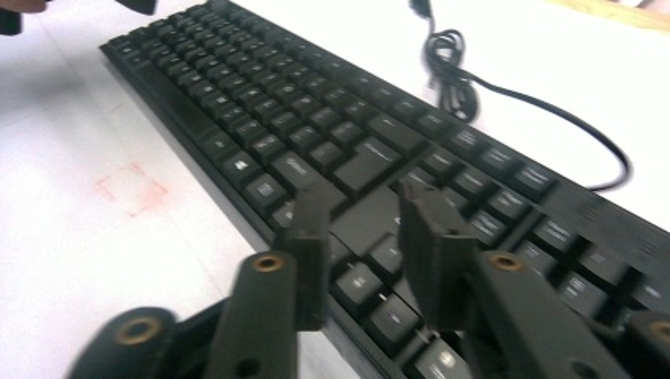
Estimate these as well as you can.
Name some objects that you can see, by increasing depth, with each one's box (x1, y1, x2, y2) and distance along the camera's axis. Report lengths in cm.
1. black keyboard: [101, 0, 670, 377]; 21.1 cm
2. coiled black cable: [411, 0, 632, 191]; 28.3 cm

